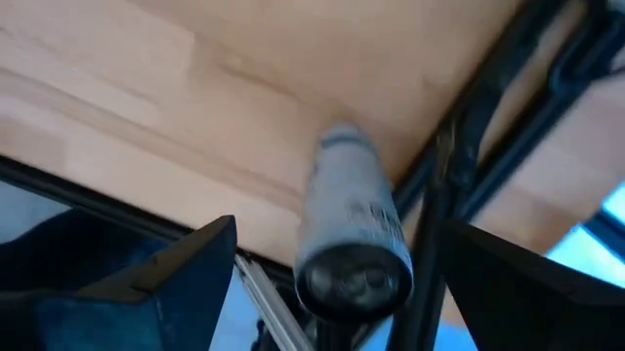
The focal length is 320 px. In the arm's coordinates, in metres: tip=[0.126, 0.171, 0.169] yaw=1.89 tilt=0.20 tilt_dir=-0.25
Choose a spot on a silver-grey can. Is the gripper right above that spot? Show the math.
Silver-grey can: at (352, 229)
Where the gripper would land: (348, 90)
Error right in the image ≈ 0.004 m
Error up in the image ≈ -0.022 m
Image right, in the arm's axes = (cos(yaw), sin(yaw)) = (cos(1.89), sin(1.89)) = (-0.314, 0.949)
Image up, in the arm's axes = (-sin(yaw), cos(yaw)) = (-0.949, -0.314)
Move = error right × image right + error up × image up = 0.004 × (-0.314, 0.949) + (-0.022) × (-0.949, -0.314) = (0.020, 0.011) m
New position = tip + move = (0.126, 0.171) + (0.020, 0.011) = (0.146, 0.182) m
Distance to move = √(0.020² + 0.011²) = 0.023 m
Lined up (within 0.02 m)? 0.023 ≥ 0.02, so no
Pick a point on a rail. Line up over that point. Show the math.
Rail: at (469, 156)
Where the gripper would land: (348, 90)
Error right in the image ≈ 0.091 m
Error up in the image ≈ -0.034 m
Image right, in the arm's axes = (cos(yaw), sin(yaw)) = (cos(1.89), sin(1.89)) = (-0.314, 0.949)
Image up, in the arm's axes = (-sin(yaw), cos(yaw)) = (-0.949, -0.314)
Move = error right × image right + error up × image up = 0.091 × (-0.314, 0.949) + (-0.034) × (-0.949, -0.314) = (0.004, 0.097) m
New position = tip + move = (0.126, 0.171) + (0.004, 0.097) = (0.130, 0.268) m
Distance to move = √(0.004² + 0.097²) = 0.097 m
Lined up before moving (within 0.02 m)? 0.097 ≥ 0.02, so no
